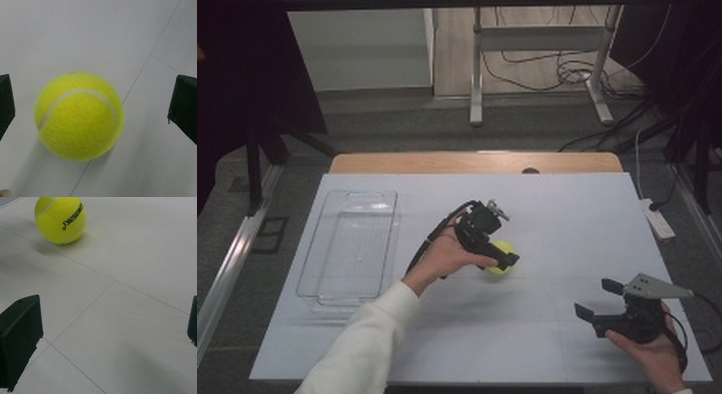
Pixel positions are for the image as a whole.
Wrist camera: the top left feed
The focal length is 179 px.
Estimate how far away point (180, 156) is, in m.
0.17
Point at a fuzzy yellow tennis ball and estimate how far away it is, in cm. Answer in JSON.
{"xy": [79, 116], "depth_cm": 10.6}
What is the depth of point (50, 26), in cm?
19.6
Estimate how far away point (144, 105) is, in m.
0.18
